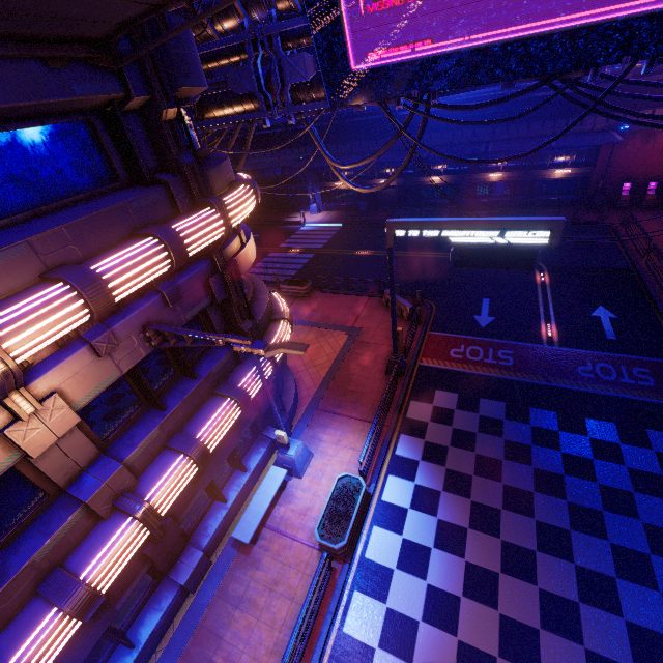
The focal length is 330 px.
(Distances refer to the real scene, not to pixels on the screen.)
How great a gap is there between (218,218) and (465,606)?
11782 mm

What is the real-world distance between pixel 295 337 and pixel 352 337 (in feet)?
11.0

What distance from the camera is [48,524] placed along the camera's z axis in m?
6.31

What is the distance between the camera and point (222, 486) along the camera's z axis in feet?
37.2

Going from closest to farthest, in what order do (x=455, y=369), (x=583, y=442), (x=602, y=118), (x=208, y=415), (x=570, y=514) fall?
(x=208, y=415) < (x=570, y=514) < (x=583, y=442) < (x=455, y=369) < (x=602, y=118)

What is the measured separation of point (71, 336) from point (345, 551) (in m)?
9.04

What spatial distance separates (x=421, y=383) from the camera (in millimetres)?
15242

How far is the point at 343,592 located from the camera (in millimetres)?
9414

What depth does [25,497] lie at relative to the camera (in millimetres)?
6324

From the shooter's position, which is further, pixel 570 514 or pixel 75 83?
pixel 570 514

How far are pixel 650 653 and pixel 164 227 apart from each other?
47.2 ft

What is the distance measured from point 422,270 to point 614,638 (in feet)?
64.7

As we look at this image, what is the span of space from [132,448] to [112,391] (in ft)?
4.52

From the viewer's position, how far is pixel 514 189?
29.9 m

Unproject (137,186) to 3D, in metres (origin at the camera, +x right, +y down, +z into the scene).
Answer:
(-4.21, -3.13, 7.18)

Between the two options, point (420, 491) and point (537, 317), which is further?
point (537, 317)

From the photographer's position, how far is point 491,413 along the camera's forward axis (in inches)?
527

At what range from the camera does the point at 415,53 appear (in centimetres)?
916

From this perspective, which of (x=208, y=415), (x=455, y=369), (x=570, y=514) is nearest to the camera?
(x=208, y=415)

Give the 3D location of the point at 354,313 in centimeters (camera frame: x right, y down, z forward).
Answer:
(143, -111, 2034)

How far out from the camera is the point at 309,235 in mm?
33031

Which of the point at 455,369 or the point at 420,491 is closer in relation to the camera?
the point at 420,491

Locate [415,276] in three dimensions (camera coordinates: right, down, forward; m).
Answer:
(5.94, -3.90, 23.33)
